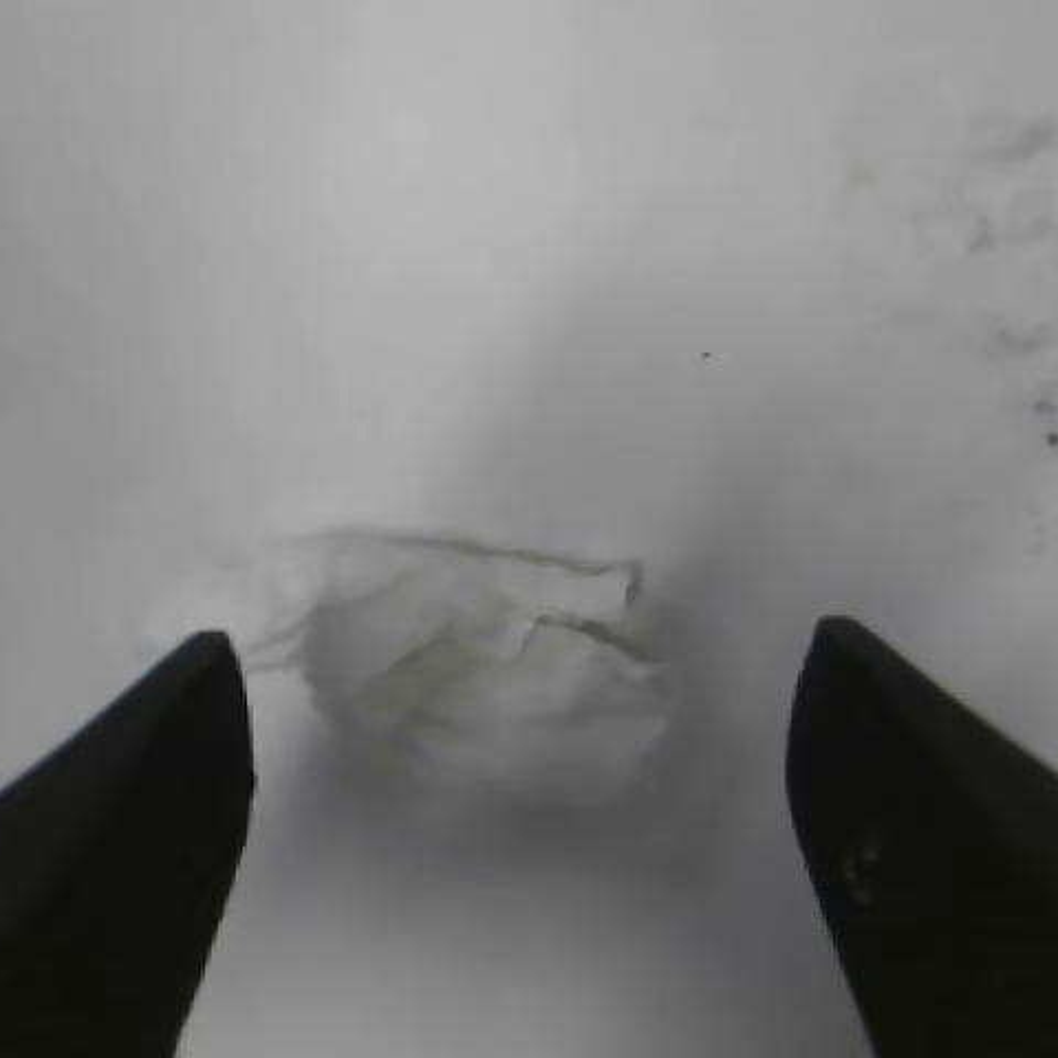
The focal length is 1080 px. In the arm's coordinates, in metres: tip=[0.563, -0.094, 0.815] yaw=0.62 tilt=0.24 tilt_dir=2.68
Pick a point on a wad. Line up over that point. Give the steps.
Wad: at (463, 671)
Where the gripper would land: (541, 631)
Gap right in the picture ≈ -0.012 m
Gap up in the picture ≈ -0.008 m
Picture right, in the arm's axes = (cos(yaw), sin(yaw)) = (cos(0.62), sin(0.62)) = (0.814, 0.581)
Picture up, in the arm's axes = (-sin(yaw), cos(yaw)) = (-0.581, 0.814)
Move = gap right · picture right + gap up · picture up = -0.012 · (0.814, 0.581) + (-0.008) · (-0.581, 0.814) = (-0.005, -0.013) m
New position = tip + move = (0.563, -0.094) + (-0.005, -0.013) = (0.558, -0.107) m
Distance to move = √((-0.005)² + (-0.013)²) = 0.014 m
Already lined up (within 0.02 m)? 0.014 < 0.02, so yes
